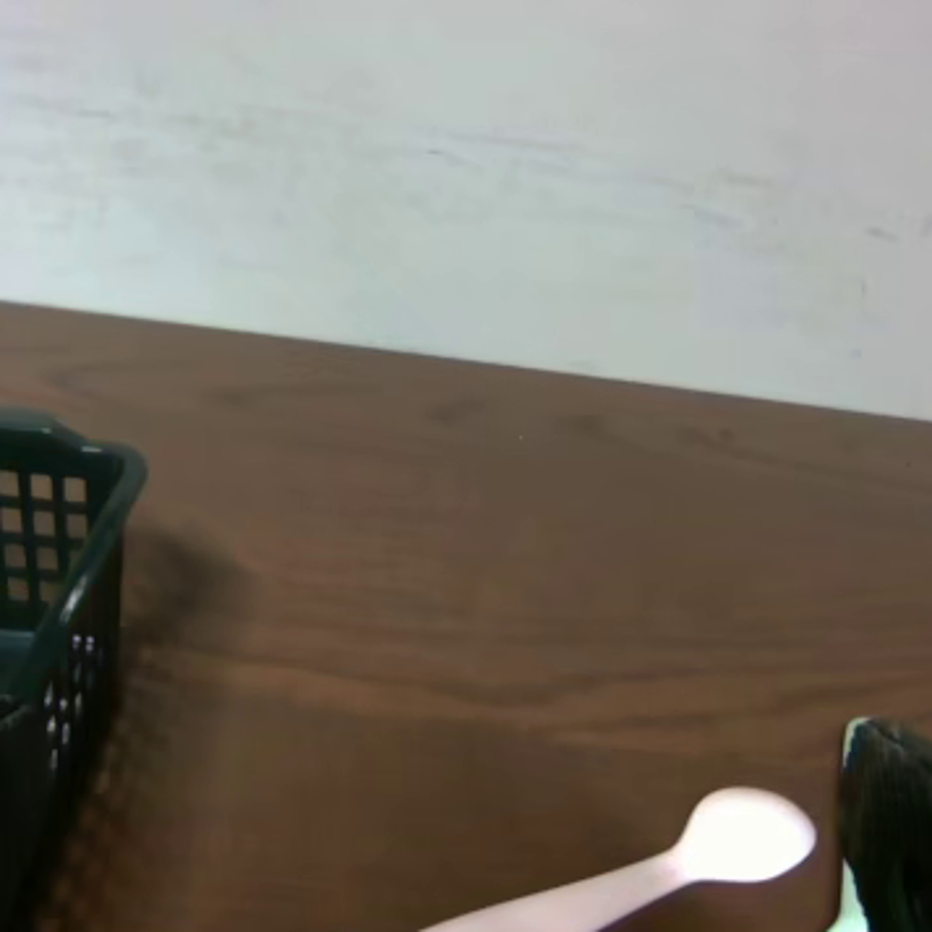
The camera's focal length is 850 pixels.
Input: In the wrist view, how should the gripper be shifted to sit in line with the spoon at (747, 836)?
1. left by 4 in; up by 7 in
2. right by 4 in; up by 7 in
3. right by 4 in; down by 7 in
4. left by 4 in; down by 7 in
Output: 3
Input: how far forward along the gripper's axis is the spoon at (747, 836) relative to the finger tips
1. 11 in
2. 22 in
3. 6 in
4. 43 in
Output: 3
